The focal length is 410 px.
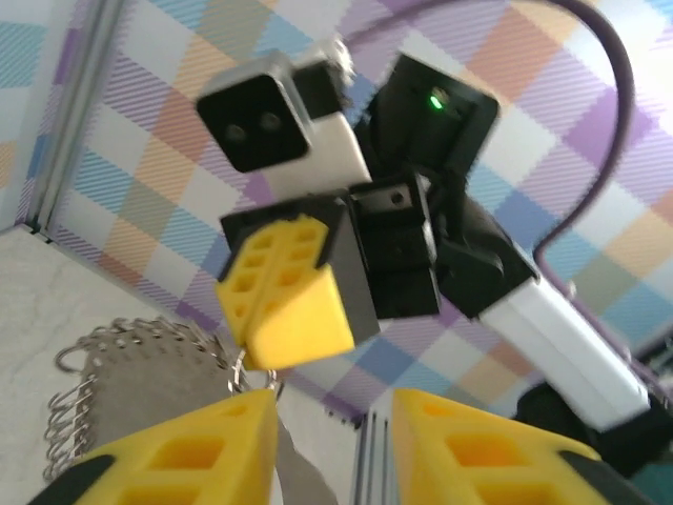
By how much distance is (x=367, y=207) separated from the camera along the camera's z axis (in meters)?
0.195

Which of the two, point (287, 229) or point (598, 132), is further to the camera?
point (598, 132)

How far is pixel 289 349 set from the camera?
137mm

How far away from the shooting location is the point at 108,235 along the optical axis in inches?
30.42

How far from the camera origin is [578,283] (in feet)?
2.231

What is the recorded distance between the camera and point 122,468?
0.198 ft

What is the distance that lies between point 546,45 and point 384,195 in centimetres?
50.5

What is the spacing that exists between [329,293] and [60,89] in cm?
68.7

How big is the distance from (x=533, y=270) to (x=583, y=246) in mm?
464

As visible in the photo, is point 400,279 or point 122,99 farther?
point 122,99

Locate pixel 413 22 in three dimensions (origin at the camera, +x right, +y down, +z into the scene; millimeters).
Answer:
(113, -313, 555)

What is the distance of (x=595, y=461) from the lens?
0.061m

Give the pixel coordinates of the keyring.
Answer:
[70,360]

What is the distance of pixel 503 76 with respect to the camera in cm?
56.7

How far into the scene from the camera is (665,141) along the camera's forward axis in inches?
22.50

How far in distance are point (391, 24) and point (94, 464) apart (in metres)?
0.618

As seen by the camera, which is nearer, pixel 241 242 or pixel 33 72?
pixel 241 242

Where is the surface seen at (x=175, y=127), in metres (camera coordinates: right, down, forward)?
(-0.253, -0.205, 0.668)
